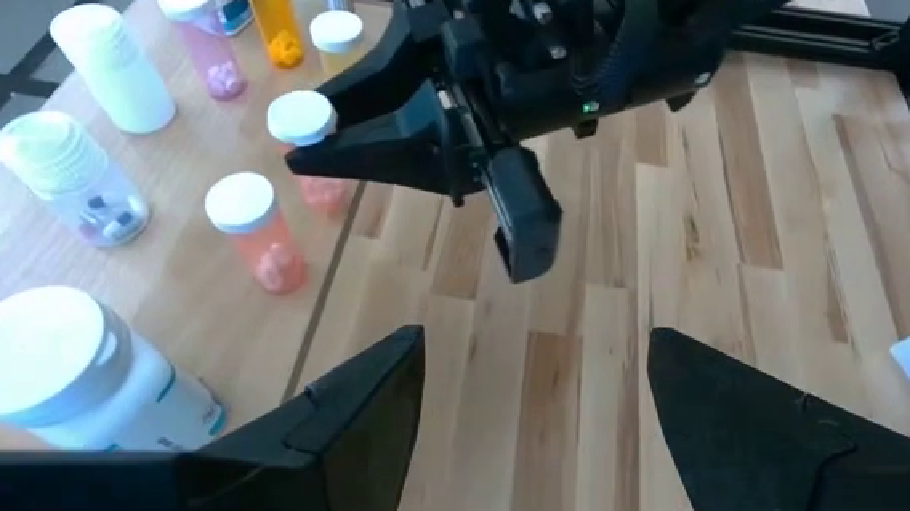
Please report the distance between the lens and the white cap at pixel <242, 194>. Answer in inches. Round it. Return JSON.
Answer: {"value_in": 8}
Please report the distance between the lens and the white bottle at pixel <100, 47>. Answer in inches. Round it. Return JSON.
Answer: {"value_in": 10}
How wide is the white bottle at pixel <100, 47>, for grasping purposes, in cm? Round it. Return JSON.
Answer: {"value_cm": 3}
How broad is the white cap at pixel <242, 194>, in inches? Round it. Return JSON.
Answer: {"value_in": 1}
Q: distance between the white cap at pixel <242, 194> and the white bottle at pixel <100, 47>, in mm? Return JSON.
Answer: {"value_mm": 134}
